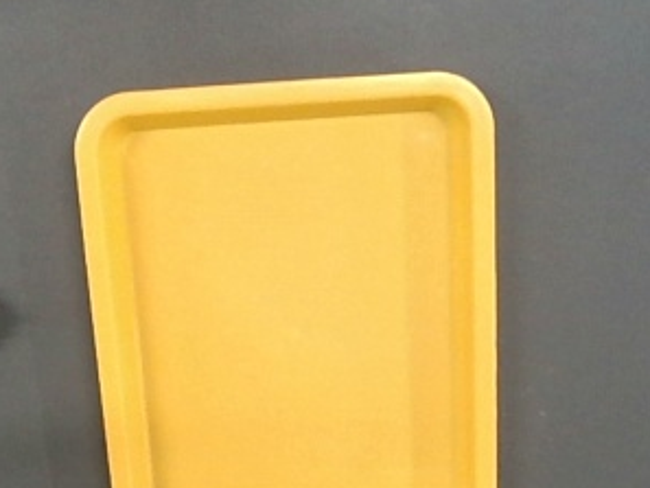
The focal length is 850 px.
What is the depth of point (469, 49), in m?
0.549
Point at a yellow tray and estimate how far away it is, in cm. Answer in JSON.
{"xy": [289, 237], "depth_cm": 57.4}
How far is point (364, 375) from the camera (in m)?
0.594
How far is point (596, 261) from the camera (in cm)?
57.6
